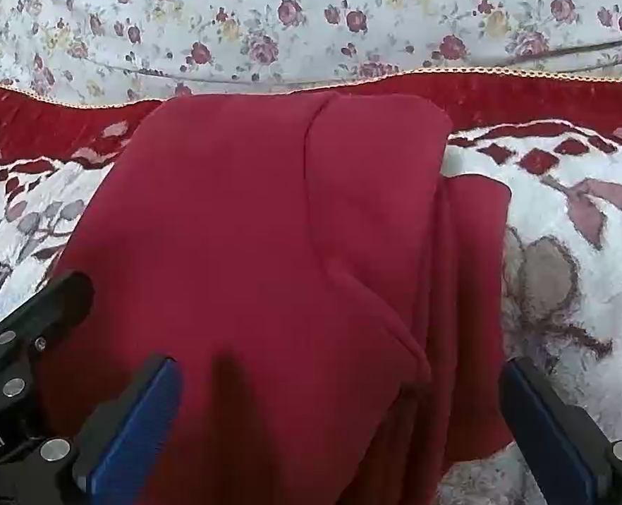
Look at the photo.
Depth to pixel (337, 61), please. 0.389 m or so.
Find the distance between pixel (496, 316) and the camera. 0.153 m from the camera.
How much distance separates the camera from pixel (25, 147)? I'd estimate 0.460 m.
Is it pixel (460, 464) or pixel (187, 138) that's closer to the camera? Pixel (460, 464) is in front.
